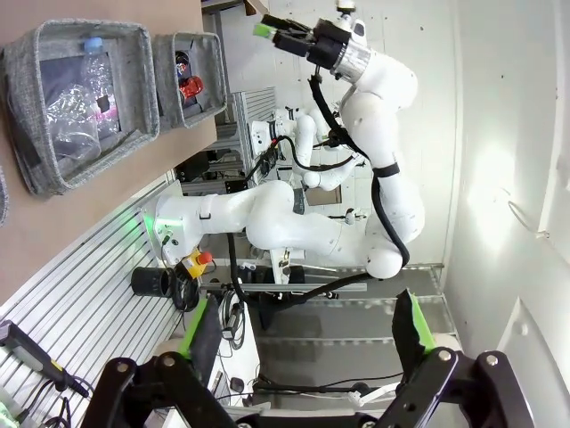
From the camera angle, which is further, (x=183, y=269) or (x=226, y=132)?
(x=226, y=132)

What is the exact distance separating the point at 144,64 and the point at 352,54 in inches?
14.94

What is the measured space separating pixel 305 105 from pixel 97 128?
3271mm

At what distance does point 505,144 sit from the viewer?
2186 millimetres

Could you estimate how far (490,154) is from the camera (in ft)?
8.192

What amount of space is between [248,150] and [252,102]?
1.276 feet

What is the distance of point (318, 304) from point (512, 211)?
228.9cm

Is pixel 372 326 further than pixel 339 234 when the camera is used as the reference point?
Yes

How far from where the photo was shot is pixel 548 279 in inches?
62.47

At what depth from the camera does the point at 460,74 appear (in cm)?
294.9

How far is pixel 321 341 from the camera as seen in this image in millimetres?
3127

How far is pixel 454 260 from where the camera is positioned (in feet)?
11.631

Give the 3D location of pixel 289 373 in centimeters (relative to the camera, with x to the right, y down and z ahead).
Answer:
(0.2, 146.5, 284.6)

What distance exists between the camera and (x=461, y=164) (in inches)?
128.17

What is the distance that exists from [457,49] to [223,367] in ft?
11.976

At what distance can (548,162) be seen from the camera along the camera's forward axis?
1.588 m

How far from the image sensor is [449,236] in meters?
3.680

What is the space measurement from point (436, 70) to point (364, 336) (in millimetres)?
2958

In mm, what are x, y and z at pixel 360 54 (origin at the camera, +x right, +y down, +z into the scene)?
(130, -299, 528)

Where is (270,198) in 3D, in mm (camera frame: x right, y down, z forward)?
(-48, -54, 842)

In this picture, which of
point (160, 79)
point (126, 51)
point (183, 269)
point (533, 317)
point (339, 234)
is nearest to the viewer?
point (126, 51)

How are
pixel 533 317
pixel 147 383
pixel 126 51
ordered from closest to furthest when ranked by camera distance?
1. pixel 147 383
2. pixel 126 51
3. pixel 533 317
